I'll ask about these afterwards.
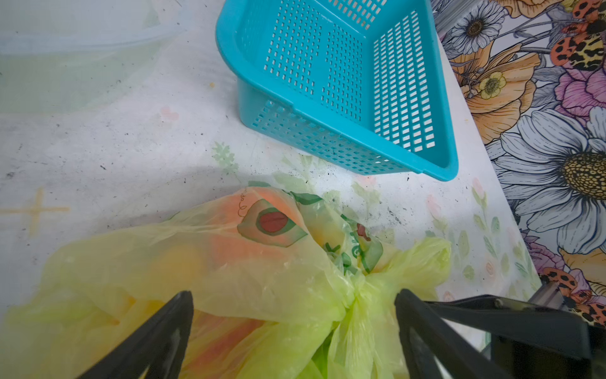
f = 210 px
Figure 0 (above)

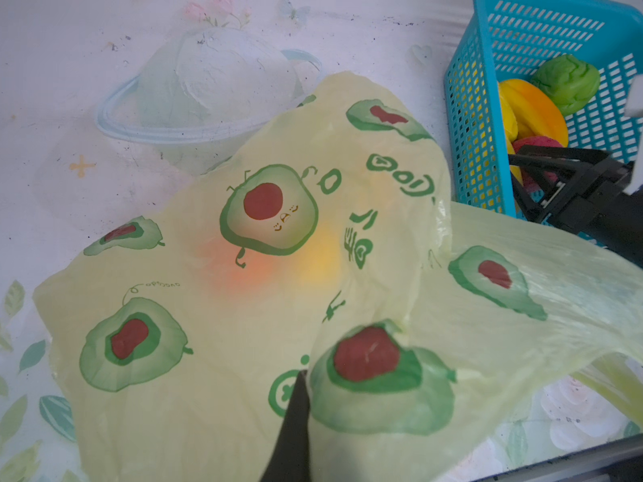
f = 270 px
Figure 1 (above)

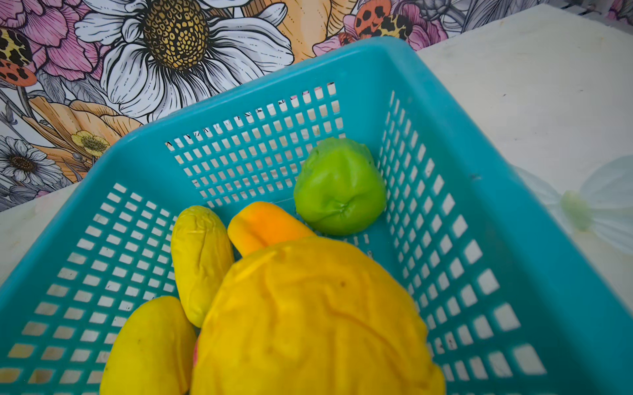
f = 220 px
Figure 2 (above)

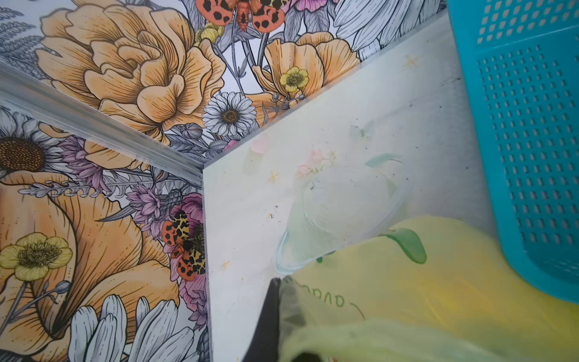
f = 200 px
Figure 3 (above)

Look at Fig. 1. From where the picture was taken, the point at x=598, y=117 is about 39.5 centimeters away.
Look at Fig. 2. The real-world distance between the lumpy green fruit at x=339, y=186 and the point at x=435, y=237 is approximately 6.5 centimeters.
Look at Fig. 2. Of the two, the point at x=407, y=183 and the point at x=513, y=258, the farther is the point at x=407, y=183.
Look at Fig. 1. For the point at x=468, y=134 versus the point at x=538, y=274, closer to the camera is the point at x=538, y=274.
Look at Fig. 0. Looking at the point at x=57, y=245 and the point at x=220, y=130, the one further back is the point at x=220, y=130.
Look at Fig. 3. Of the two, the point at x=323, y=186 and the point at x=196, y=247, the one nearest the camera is the point at x=323, y=186.
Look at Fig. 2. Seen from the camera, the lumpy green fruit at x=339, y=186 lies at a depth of 15.0 centimeters.
